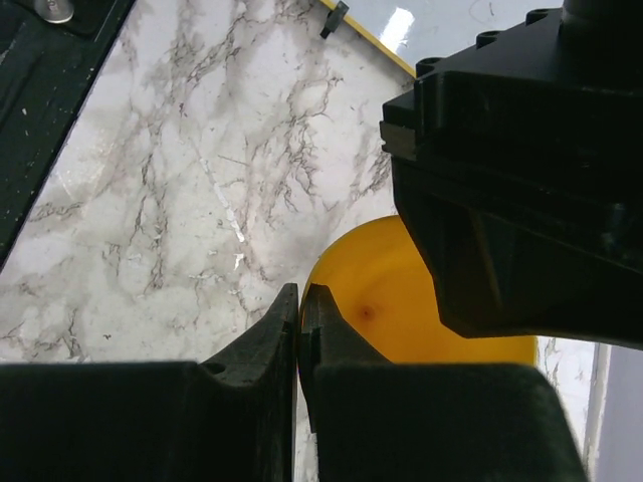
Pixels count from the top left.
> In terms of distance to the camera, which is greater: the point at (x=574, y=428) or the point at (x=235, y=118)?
The point at (x=574, y=428) lies farther out.
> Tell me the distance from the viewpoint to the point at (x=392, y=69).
I'd estimate 48.6 cm.
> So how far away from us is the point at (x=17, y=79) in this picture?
The point at (x=17, y=79) sits about 33.2 cm away.
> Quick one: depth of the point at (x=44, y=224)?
About 32.7 cm.
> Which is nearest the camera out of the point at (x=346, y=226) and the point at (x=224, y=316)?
Pretty sure it's the point at (x=224, y=316).
